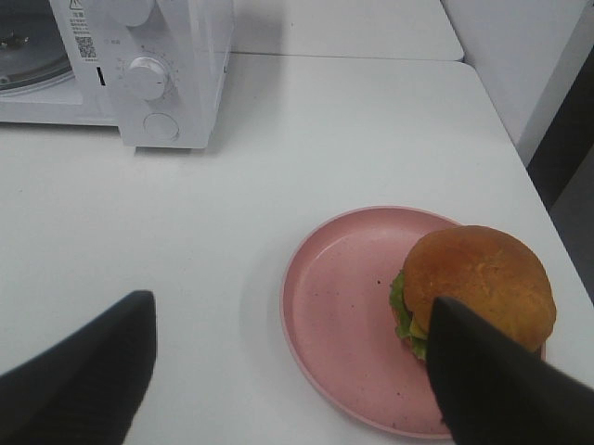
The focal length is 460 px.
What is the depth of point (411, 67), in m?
0.642
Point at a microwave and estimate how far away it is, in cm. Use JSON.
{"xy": [136, 67], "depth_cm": 41.8}
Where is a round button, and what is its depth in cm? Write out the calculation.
Pixel: (161, 127)
Edges: (144, 127), (177, 127)
Size in the image = 177 − 144 = 33 px
True size ≈ 3.4 cm
Depth = focal length × true size ÷ size in the image = 460 × 3.4 ÷ 33 = 47.4 cm
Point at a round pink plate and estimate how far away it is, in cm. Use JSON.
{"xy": [339, 324], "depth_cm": 37.1}
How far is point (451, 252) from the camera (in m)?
0.326
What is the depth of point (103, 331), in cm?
8.9
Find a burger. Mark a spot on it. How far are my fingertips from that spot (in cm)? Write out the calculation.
Where the fingertips would meet: pixel (297, 326), depth ≈ 12.0 cm
Burger: pixel (475, 264), depth ≈ 31.6 cm
Forward = object depth − fingertip depth = 31.6 − 12.0 = 19.6 cm
Right of the fingertips ≈ 12.0 cm
Down from the fingertips ≈ 0.8 cm
Distance = √(forward² + right² + down²) = √(19.6² + 12.0² + 0.8²) = 23.0 cm
